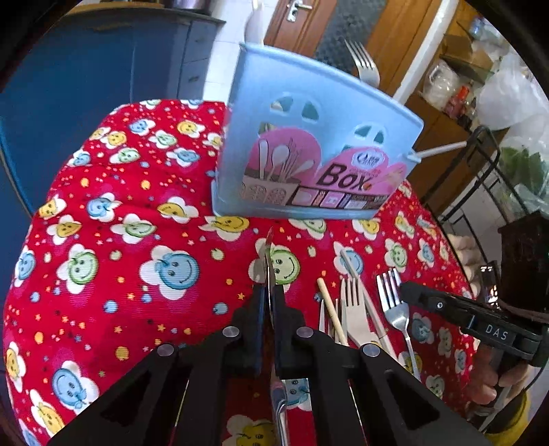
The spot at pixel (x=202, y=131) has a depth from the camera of 25.7 cm.
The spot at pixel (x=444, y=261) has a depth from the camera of 23.9 cm.
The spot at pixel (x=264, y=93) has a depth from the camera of 10.0 cm.
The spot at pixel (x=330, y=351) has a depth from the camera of 6.7 cm.
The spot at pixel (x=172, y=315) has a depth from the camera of 11.6 cm.
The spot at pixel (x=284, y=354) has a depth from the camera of 7.1 cm.
